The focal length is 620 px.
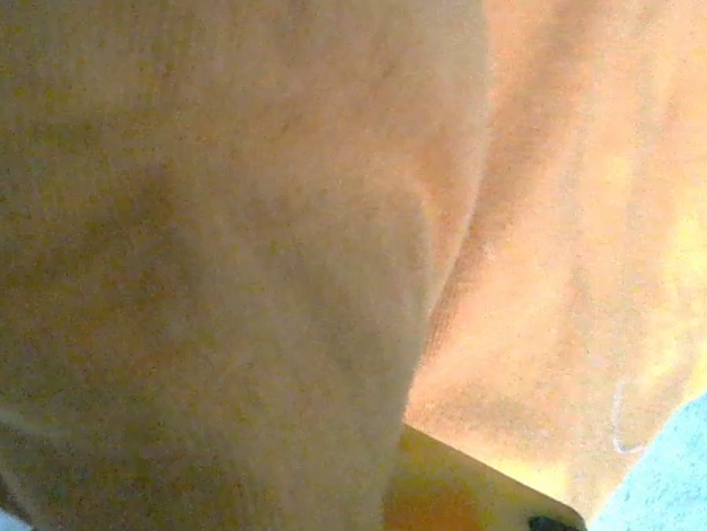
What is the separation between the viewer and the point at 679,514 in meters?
0.346

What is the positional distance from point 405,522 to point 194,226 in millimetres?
47

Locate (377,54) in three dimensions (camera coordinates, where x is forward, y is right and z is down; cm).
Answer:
(10.0, 0.4, -3.5)

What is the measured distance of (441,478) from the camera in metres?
0.073

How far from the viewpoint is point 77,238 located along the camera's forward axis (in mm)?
80

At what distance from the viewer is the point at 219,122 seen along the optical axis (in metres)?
0.088

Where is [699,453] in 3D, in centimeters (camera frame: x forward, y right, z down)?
(32.5, 17.2, 9.3)

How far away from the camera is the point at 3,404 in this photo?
73 millimetres

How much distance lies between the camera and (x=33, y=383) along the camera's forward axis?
2.92 inches

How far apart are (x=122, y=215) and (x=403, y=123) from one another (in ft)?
0.166

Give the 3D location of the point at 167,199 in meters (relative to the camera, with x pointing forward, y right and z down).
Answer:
(0.085, -0.026, -0.009)

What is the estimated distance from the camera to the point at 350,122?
3.96 inches

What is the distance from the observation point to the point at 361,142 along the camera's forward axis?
0.336 ft

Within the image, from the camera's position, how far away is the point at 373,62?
10.0 centimetres
